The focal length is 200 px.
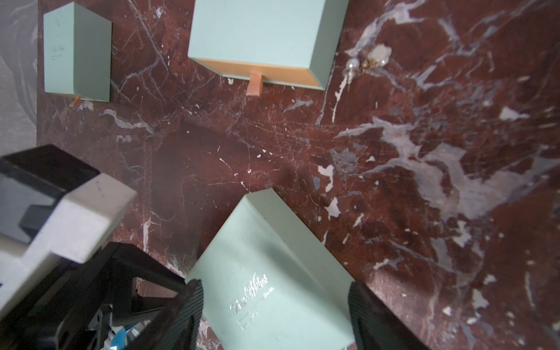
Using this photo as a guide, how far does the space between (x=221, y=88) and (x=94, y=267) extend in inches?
6.13

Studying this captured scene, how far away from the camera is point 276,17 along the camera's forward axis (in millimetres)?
106

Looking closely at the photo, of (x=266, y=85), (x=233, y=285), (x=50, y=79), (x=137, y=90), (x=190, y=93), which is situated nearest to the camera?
(x=233, y=285)

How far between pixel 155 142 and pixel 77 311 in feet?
0.496

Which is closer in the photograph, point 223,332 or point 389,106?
point 389,106

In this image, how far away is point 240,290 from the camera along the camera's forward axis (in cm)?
12.7

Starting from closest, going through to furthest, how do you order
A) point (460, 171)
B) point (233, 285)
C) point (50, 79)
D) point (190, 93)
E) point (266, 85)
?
1. point (460, 171)
2. point (233, 285)
3. point (266, 85)
4. point (190, 93)
5. point (50, 79)

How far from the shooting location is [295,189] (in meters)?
0.145

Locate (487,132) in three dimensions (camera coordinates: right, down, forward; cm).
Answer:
(10.5, -2.0, 9.7)

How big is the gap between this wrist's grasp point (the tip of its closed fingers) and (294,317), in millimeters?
30

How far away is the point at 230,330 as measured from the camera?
13.3 cm

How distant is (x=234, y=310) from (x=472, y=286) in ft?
0.445

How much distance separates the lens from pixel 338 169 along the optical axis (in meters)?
0.130

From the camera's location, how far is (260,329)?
0.122 metres

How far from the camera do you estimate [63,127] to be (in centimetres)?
33.3

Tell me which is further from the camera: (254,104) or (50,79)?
(50,79)

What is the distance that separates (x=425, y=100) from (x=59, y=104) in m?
0.510

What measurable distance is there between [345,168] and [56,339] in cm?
17.9

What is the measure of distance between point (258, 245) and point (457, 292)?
11.0 centimetres

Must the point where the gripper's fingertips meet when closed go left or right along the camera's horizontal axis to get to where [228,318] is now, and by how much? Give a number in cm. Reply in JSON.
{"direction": "left", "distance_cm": 3.1}

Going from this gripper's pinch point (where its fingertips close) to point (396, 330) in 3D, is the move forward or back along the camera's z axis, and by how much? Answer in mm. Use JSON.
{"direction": "back", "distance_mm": 31}

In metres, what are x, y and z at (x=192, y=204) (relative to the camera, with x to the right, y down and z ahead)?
(-0.082, 0.027, 0.197)

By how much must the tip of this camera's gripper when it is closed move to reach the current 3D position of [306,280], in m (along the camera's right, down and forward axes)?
(0.017, 0.002, 0.011)

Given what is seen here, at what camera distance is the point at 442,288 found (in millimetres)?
108

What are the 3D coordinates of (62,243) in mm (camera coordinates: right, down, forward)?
(-91, 27, 85)

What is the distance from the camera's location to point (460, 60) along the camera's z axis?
10.0 centimetres

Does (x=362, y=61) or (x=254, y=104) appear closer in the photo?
(x=362, y=61)
